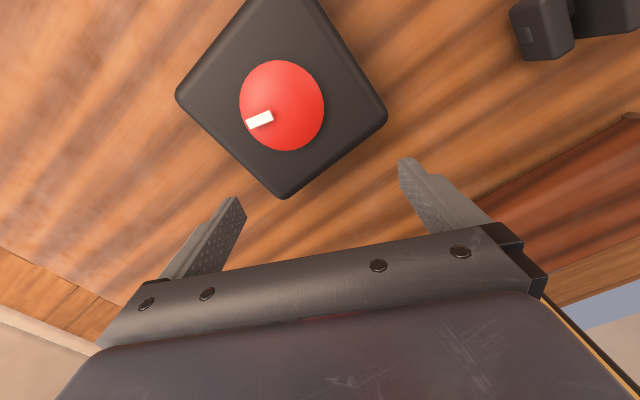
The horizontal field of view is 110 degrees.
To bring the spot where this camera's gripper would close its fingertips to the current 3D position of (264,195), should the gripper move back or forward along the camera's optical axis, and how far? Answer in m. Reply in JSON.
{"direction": "forward", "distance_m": 0.132}

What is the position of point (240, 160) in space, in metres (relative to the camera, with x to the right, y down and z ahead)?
(-0.076, -0.038, 0.214)

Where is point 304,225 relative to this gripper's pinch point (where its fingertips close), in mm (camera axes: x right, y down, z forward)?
(-19, 42, 156)

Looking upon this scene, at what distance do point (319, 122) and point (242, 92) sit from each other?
2.59 inches

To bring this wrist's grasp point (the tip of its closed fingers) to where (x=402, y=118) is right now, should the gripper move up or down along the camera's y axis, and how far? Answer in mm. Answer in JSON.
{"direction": "up", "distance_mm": 81}

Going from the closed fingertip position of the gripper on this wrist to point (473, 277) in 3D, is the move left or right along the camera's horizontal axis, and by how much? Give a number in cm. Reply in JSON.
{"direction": "right", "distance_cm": 3.7}

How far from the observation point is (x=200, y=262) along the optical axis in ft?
0.36

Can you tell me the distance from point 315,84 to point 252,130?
0.213 ft

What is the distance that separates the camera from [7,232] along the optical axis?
0.32 m

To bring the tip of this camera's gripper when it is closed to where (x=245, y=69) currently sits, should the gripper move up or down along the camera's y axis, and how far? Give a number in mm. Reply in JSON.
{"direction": "up", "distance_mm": 96}

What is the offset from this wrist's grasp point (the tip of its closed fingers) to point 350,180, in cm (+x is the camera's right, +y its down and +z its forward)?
(4.0, -1.8, 12.2)

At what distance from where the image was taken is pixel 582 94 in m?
0.23

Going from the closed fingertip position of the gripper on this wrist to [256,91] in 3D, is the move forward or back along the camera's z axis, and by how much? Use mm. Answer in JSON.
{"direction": "forward", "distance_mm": 20}

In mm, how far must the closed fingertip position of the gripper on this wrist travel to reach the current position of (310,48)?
108

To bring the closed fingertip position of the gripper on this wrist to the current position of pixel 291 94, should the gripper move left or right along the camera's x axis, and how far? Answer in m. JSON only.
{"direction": "left", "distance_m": 0.020}

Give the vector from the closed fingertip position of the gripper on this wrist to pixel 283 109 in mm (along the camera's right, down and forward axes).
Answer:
(-27, -66, 24)

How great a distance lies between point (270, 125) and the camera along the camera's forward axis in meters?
0.19

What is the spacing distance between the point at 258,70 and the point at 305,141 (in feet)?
0.21

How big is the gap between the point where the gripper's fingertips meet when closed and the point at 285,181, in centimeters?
7.6

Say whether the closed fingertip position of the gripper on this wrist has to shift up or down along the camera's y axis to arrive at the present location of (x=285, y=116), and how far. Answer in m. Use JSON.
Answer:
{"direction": "up", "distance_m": 0.061}
